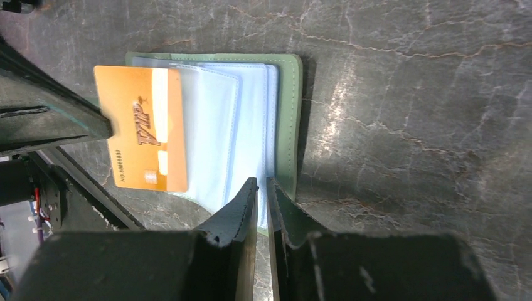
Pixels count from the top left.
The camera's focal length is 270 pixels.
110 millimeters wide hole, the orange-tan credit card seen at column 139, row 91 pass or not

Yep

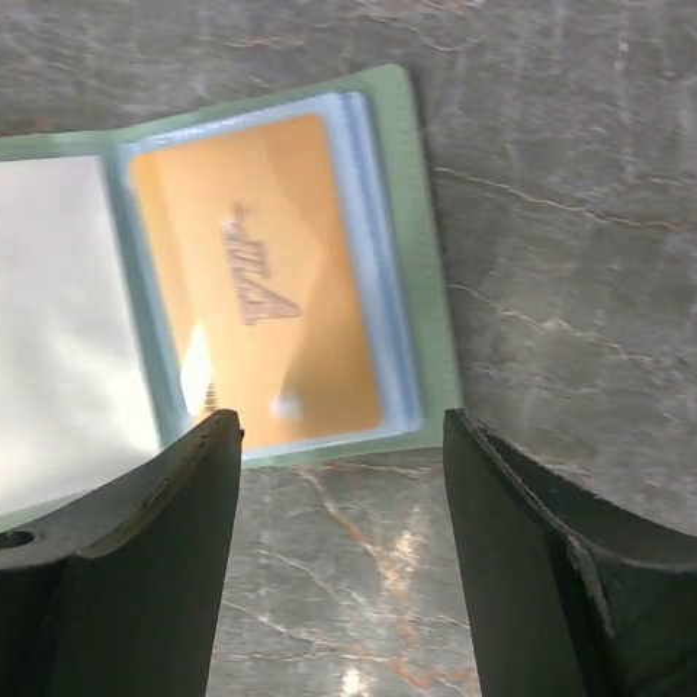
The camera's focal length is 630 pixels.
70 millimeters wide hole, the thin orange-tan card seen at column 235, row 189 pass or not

Yep

